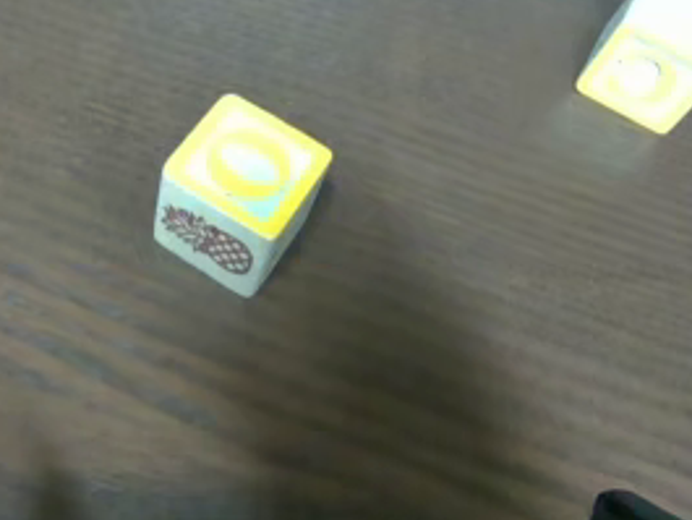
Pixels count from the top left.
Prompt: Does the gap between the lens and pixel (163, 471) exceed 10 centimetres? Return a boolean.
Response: True

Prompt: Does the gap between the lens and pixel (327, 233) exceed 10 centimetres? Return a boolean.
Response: True

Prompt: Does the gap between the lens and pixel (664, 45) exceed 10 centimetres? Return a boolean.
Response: True

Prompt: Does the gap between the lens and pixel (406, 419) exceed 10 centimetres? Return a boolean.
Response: True

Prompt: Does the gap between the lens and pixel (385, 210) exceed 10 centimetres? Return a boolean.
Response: True

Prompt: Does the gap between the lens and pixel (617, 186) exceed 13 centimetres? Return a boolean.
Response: True

